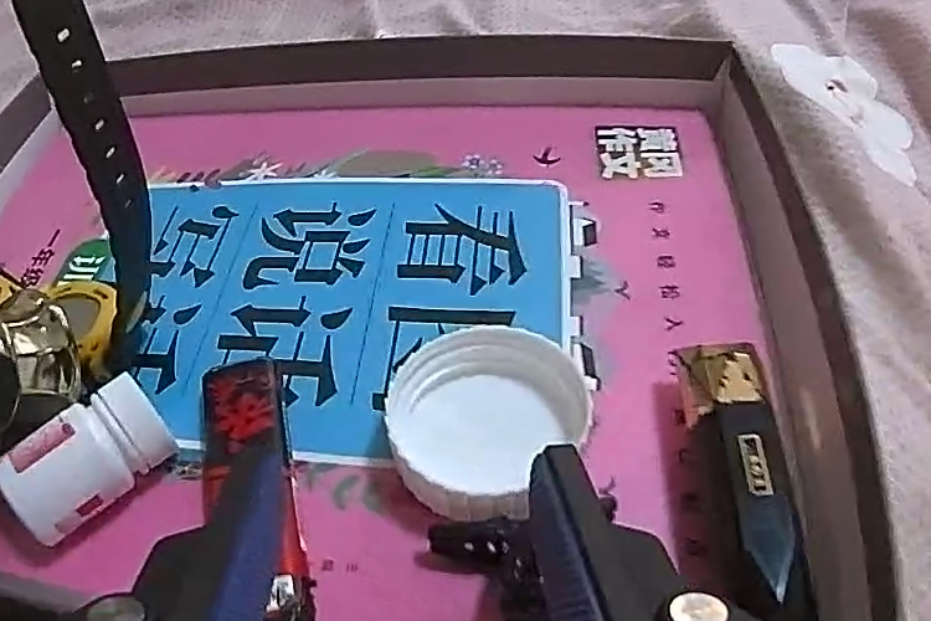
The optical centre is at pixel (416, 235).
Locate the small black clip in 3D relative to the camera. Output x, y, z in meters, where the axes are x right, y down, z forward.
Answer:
[0.016, 0.060, 0.163]
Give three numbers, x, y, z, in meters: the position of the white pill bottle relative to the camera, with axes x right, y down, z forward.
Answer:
[-0.083, 0.045, 0.174]
